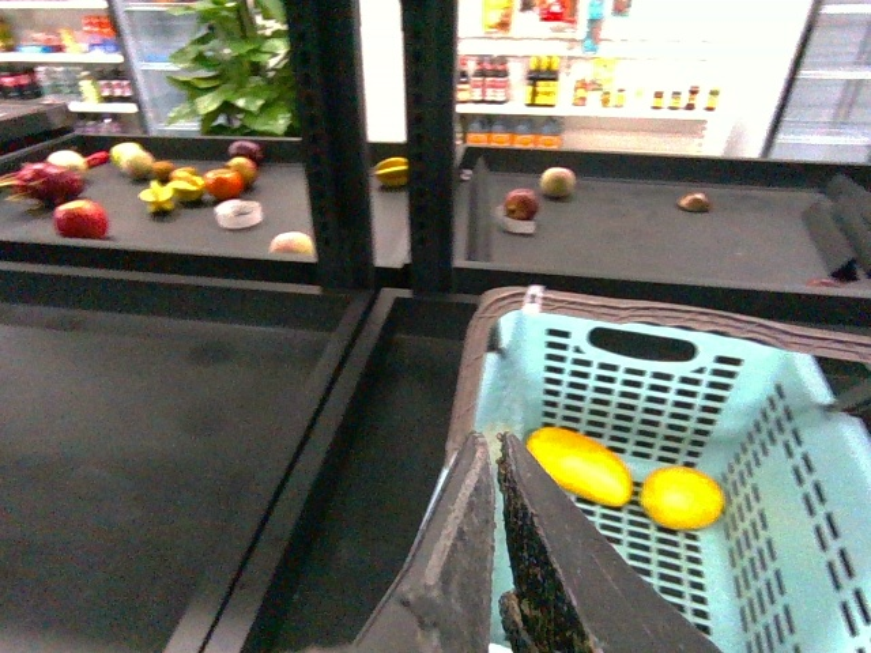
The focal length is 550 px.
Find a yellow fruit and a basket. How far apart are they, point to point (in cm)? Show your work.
Yellow fruit: pixel (585, 468), depth: about 56.4 cm
Basket: pixel (717, 393), depth: about 55.4 cm
Offset across the image: about 15.5 cm
Depth offset = 56.4 - 55.4 = 1.0 cm
Straight-line distance = sqrt(offset across the image^2 + depth offset^2) = sqrt(15.5^2 + 1.0^2) = 15.5 cm
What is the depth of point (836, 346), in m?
0.333
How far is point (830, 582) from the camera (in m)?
0.371
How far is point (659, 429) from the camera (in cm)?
59.2
